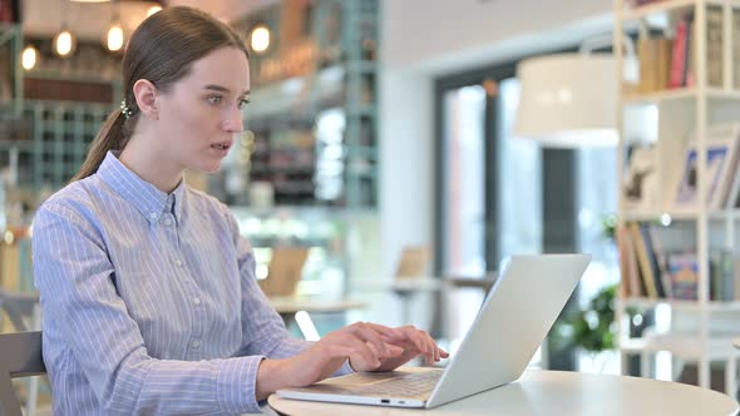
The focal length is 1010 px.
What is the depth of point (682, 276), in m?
3.72
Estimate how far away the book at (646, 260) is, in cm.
385.7
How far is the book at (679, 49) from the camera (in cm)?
378.7
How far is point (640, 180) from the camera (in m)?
4.00
